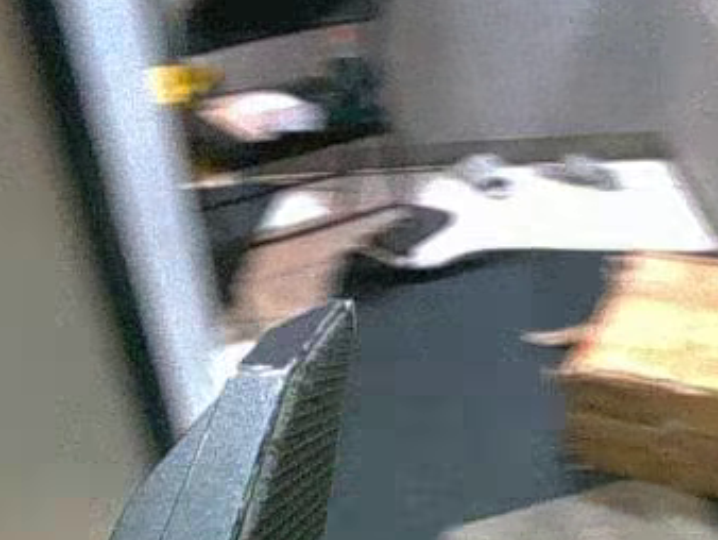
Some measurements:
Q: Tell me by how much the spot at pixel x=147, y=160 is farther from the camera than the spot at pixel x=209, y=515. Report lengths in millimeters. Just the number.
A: 1101
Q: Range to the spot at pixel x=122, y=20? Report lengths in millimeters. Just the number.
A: 1114
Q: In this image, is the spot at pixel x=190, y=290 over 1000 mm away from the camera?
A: Yes.
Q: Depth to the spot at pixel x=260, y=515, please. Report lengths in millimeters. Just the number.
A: 78
